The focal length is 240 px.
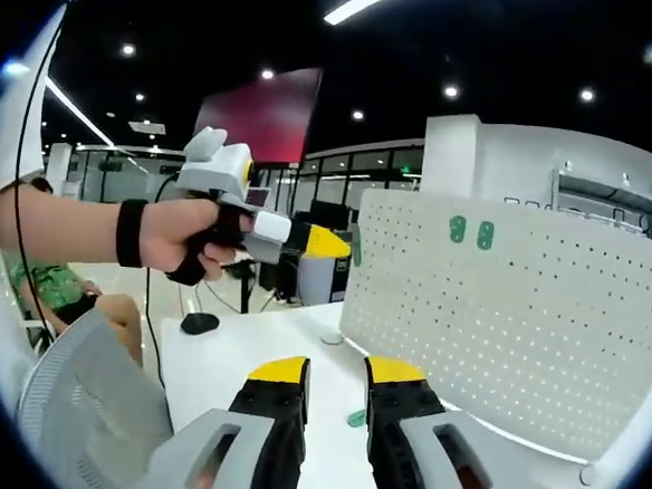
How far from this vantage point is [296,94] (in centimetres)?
62.8

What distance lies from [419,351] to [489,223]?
263 mm

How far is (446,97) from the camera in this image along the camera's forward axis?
2347mm

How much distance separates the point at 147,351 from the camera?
3.958 feet

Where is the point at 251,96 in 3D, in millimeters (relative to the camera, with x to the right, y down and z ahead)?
(-272, -531, 698)

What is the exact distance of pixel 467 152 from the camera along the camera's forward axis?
2205 millimetres

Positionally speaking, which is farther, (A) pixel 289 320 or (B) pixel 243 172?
(A) pixel 289 320

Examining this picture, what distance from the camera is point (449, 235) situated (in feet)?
1.180

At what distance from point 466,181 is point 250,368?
2689mm

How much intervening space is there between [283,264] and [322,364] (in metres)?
2.265

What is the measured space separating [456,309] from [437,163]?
8.827 ft

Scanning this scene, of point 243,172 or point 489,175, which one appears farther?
point 489,175

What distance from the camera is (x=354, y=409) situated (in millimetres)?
324

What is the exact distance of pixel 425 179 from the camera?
104.50 inches

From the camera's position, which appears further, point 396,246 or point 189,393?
point 396,246

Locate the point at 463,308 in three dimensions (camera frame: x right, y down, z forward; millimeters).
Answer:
(225, 105, 329)

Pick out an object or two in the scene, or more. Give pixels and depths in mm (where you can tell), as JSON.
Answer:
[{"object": "green hook", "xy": [355, 246]}, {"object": "table", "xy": [217, 363], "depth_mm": 382}]

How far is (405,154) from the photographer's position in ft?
12.289
